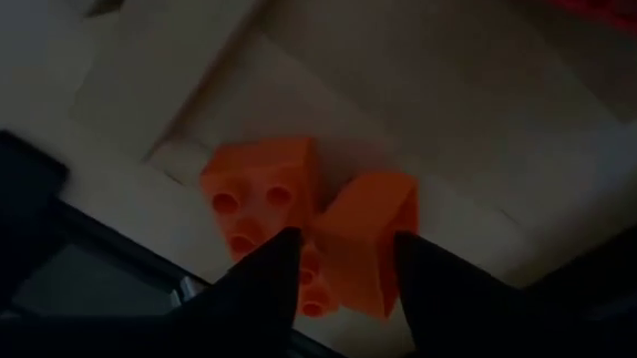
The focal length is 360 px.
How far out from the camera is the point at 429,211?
123 millimetres

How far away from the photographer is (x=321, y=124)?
0.108 metres

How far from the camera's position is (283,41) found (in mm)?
96

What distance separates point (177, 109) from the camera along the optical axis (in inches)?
4.24

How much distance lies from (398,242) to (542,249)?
6.5 centimetres

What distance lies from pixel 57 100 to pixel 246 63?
0.203 feet

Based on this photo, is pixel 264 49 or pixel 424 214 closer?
pixel 264 49

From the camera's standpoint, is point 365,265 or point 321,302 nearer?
point 365,265

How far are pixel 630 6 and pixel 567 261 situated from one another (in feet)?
0.290

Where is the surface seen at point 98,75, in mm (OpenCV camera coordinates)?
(-65, -30, 104)

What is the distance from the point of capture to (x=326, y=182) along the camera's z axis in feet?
0.386

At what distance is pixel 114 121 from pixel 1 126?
4.0cm

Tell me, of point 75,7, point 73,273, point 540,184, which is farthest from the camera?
point 73,273

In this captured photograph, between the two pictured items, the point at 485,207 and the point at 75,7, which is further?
the point at 485,207

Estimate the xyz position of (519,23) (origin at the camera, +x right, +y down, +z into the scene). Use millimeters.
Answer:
(50, -39, 90)

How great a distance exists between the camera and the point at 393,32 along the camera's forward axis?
0.093 m

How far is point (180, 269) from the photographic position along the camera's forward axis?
0.151 m

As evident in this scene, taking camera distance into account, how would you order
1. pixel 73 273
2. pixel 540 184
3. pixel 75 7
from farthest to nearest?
pixel 73 273 > pixel 540 184 > pixel 75 7

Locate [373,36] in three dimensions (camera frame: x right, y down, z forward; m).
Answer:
(0.014, -0.037, 0.094)

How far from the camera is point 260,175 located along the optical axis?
10.3cm

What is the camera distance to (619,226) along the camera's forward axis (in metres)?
0.121

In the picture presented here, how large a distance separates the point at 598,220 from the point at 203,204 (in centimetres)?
13.6
